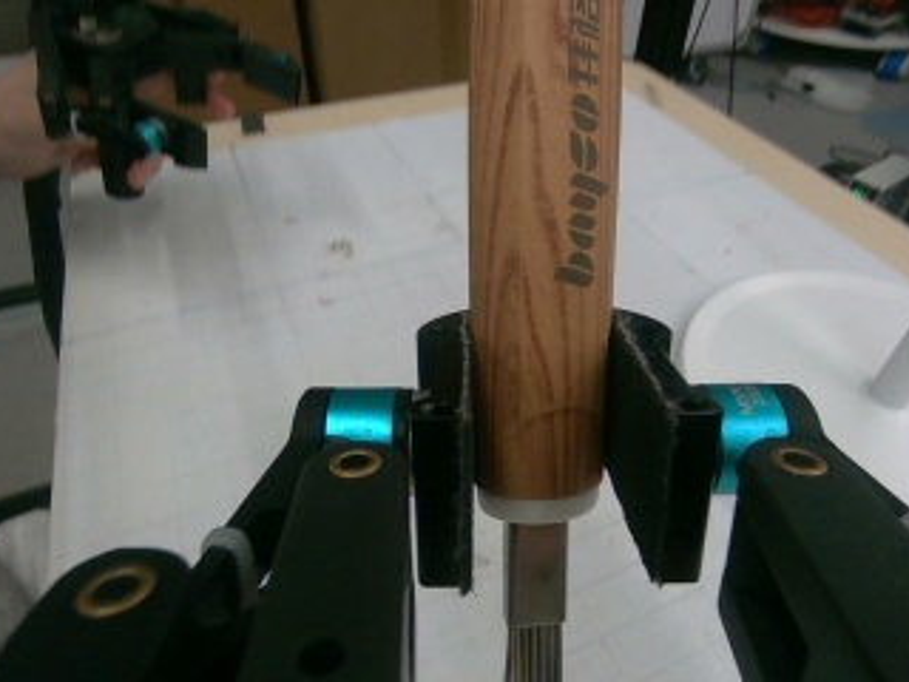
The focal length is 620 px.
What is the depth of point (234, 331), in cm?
35.5
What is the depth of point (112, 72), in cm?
30.7
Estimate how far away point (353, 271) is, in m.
0.397
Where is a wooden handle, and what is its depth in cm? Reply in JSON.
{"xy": [543, 41], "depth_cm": 8.5}
